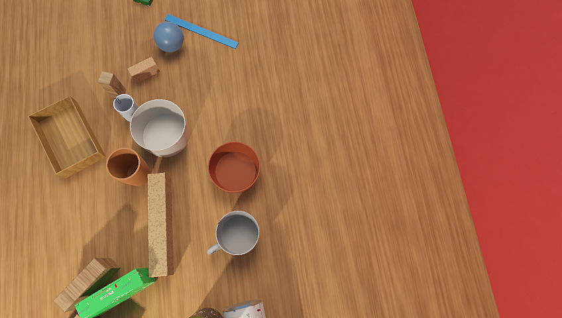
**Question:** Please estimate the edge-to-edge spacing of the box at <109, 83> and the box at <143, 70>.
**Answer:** 0.026 m

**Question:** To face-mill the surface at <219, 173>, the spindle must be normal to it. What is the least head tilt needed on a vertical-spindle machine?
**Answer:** 1 degree

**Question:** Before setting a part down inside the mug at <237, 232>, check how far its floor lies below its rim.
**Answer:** 0.057 m

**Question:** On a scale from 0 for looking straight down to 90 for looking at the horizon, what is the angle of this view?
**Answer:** 15 degrees

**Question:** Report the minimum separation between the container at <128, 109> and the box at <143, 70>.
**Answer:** 0.052 m

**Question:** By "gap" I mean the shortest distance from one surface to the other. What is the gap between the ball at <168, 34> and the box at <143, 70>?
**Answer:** 0.027 m

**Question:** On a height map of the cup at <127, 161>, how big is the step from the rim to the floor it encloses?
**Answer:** 0.086 m

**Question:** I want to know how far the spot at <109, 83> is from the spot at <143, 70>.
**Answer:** 0.084 m

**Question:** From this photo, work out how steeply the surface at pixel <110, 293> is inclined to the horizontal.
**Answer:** 0 degrees

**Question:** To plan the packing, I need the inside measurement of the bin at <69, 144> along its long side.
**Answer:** 0.139 m

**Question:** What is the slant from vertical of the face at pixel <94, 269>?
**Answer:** 90 degrees

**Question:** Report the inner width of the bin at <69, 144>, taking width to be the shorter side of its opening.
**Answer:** 0.086 m

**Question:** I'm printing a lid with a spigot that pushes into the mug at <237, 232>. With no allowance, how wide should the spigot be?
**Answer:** 0.078 m

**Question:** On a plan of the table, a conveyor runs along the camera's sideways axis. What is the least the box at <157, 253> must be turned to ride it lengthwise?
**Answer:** 84 degrees

